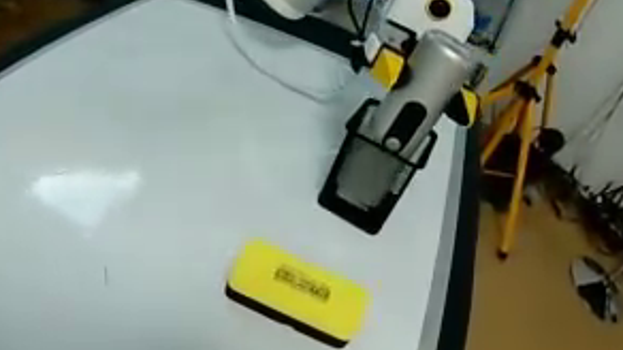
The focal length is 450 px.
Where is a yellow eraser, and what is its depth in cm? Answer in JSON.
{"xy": [282, 287], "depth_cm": 34.4}
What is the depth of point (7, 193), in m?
0.357
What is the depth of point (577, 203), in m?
2.283
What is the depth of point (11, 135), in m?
0.403
